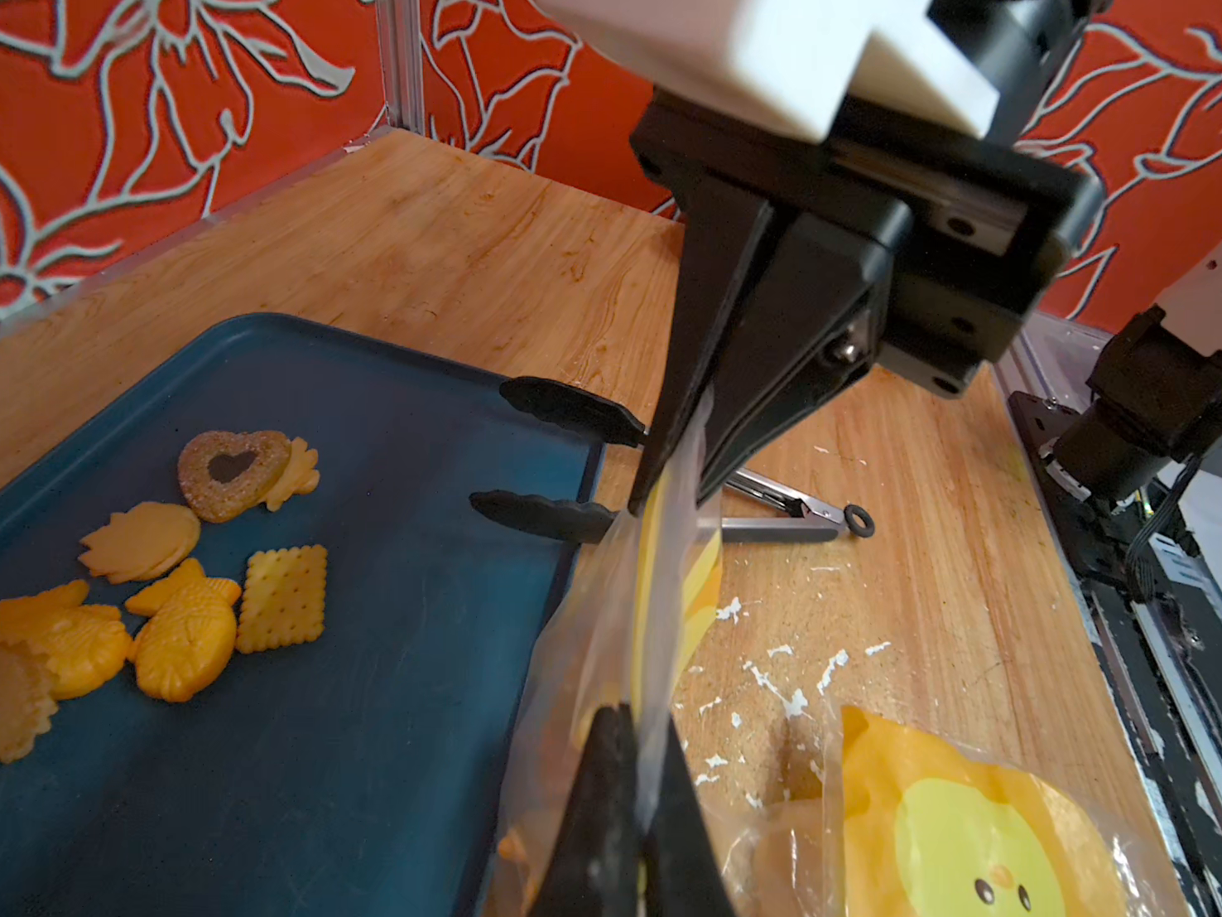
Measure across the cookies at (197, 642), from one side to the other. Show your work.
Actual span ≈ 3.9 cm
Opposite edges: (152, 612), (227, 663)
Span in pixels = √((227 - 152)² + (663 - 612)²) = 91 px
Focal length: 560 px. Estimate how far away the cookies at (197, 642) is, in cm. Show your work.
Depth = focal length × actual span / span in pixels = 560 × 3.9 / 91 = 24.0 cm
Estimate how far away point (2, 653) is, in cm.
20.7
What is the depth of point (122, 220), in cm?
43.2
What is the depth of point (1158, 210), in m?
0.616
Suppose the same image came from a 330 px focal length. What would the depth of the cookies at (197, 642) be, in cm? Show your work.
Depth = focal length × actual span / span in pixels = 330 × 3.9 / 91 = 14.1 cm
